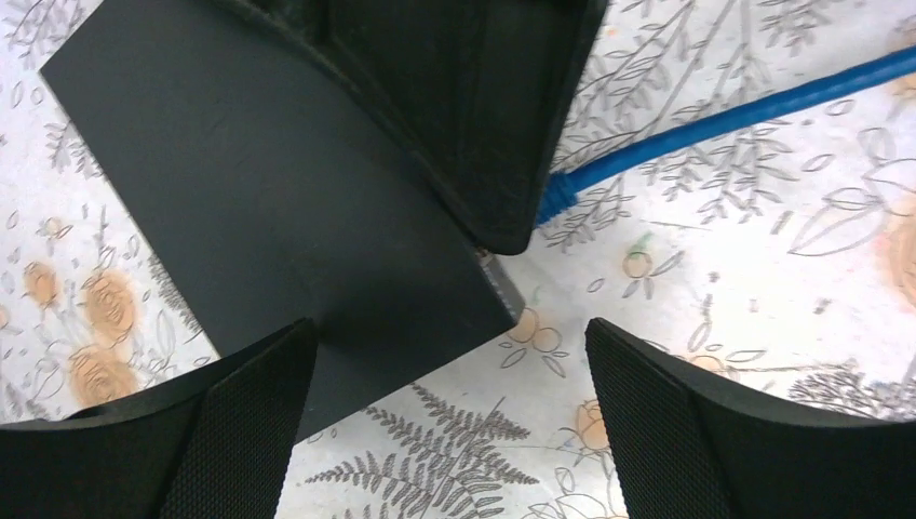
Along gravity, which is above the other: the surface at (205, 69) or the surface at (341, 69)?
surface at (341, 69)

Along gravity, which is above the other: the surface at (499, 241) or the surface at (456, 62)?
surface at (456, 62)

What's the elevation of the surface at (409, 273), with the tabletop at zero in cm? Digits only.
2.4

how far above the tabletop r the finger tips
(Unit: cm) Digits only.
1.8

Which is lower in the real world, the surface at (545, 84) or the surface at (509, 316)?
surface at (509, 316)

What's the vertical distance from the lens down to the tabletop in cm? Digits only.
15.7

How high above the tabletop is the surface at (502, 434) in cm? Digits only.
0.0

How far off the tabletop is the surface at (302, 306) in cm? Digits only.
2.4

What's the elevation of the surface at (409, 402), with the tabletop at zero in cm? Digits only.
0.0

